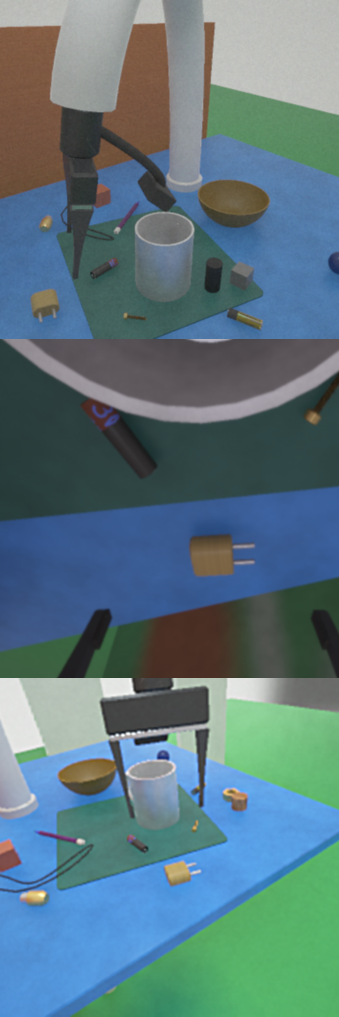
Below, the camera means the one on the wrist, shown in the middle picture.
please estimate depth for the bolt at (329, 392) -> 137 millimeters
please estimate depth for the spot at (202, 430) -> 168 millimeters
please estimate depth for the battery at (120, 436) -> 165 millimeters
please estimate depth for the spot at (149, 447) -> 181 millimeters
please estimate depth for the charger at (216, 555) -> 202 millimeters
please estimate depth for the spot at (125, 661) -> 568 millimeters
